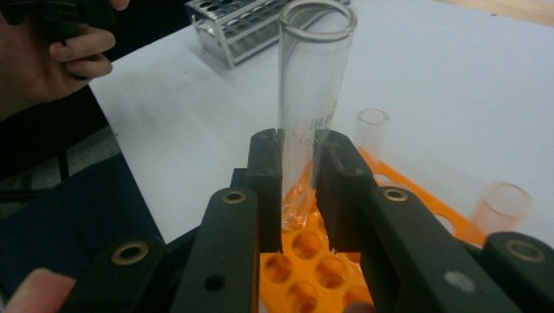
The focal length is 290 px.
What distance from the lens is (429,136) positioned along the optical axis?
27.4 centimetres

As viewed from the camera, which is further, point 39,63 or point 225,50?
point 225,50

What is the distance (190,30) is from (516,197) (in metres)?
0.547

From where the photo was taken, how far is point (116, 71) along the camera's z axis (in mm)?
477

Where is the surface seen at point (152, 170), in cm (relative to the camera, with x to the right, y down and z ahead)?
(-13.8, 1.6, 31.5)

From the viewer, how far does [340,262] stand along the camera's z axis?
168mm

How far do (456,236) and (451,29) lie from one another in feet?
1.093

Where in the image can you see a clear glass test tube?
[312, 91]

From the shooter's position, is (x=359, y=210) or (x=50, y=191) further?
(x=50, y=191)

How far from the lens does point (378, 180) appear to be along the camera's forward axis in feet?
0.667

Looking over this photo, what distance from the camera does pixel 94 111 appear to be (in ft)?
4.361

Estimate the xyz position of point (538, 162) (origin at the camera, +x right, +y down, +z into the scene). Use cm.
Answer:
(21.9, 0.5, 23.6)

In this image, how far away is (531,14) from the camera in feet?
1.305

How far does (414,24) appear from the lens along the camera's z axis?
1.325ft

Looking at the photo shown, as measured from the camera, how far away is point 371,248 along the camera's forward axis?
0.249ft

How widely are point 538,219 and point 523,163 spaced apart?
0.053m

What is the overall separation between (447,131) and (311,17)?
25.9 cm

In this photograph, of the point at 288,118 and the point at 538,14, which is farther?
the point at 538,14
